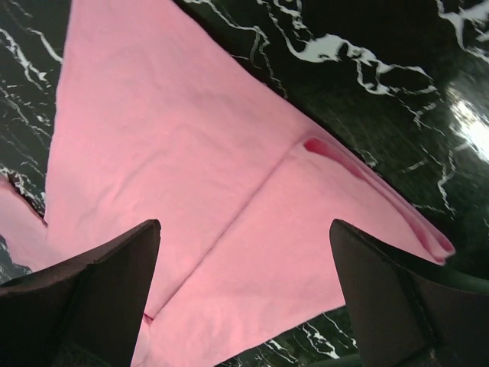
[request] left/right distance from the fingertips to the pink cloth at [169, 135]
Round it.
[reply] 7 centimetres left.
